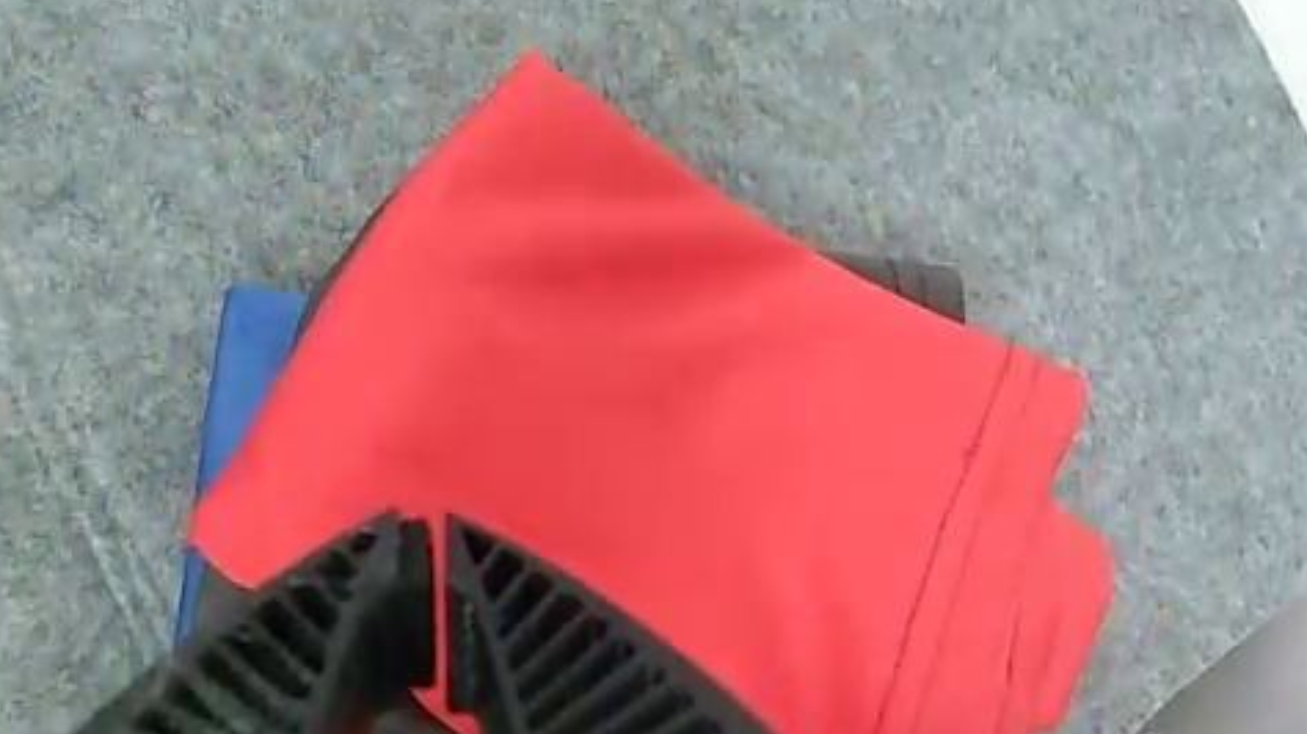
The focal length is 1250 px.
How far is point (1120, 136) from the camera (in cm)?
38.9
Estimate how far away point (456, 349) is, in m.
0.253
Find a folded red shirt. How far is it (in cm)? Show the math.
Position in the image: (710, 437)
Endpoints: (331, 287), (1062, 715)
Apparent span = sqrt((1062 - 331)^2 + (715 - 287)^2) = 847 px
True span: about 18.5 cm
Distance = focal length * true span / apparent span = 1250 * 18.5 / 847 = 27.3 cm
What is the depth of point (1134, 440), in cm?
37.4
